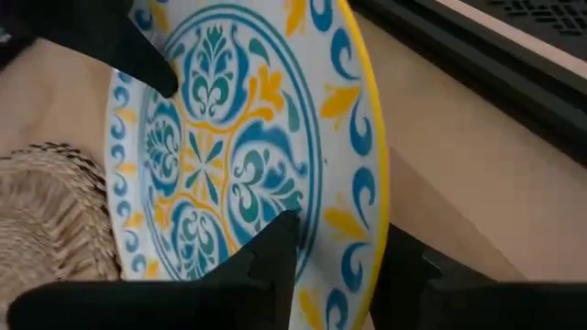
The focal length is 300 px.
**need the TCP aimed at the plate seen at x=260, y=145, camera frame up or down? Format: JSON**
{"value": "up"}

**Is the plate seen at x=260, y=145 right of the gripper or left of it? Format: JSON**
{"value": "left"}

**Give the along-axis distance from the fingertip plane to the plate seen at x=260, y=145. (in centimetres) Format: JSON**
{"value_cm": 1.5}

